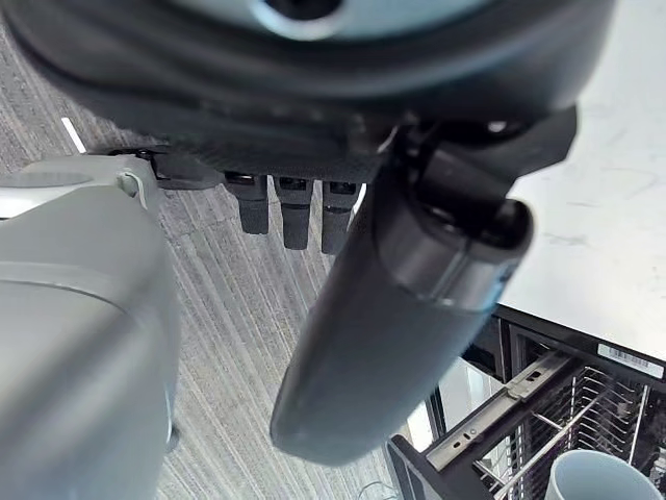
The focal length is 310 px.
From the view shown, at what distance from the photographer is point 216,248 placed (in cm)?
68.7

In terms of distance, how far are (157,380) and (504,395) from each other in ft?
1.260

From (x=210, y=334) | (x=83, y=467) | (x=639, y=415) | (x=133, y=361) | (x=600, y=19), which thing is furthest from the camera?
(x=210, y=334)

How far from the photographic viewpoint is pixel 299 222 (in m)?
0.149

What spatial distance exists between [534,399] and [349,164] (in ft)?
1.401

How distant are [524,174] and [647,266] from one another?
34.7cm

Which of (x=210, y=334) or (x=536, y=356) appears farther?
(x=210, y=334)

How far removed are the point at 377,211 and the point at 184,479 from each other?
3.229ft

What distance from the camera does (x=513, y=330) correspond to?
18.67 inches

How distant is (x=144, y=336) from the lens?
0.153m

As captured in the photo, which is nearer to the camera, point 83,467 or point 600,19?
point 600,19

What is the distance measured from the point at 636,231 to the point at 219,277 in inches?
27.12

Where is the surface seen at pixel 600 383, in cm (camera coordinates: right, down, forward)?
(32.0, 15.5, 40.0)

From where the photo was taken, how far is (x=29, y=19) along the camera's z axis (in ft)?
0.135

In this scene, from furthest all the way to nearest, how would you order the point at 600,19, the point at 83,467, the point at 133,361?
the point at 133,361
the point at 83,467
the point at 600,19

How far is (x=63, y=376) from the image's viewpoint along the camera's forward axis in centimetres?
11.5

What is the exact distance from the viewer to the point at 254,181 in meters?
0.106

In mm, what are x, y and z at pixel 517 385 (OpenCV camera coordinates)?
(211, 154, 393)

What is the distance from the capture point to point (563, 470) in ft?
1.112

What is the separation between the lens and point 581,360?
1.318 feet

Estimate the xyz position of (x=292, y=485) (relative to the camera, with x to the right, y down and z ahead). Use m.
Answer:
(-0.157, 0.648, 0.915)

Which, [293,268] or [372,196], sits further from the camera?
[293,268]

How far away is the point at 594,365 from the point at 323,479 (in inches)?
33.96
